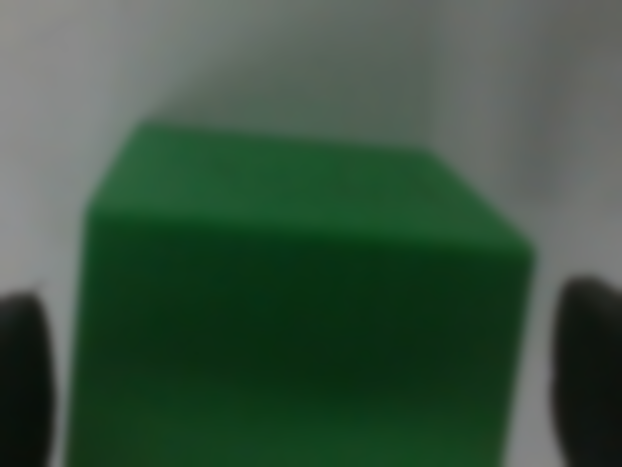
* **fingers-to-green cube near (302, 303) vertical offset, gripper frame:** up by 16mm
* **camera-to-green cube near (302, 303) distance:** 100mm
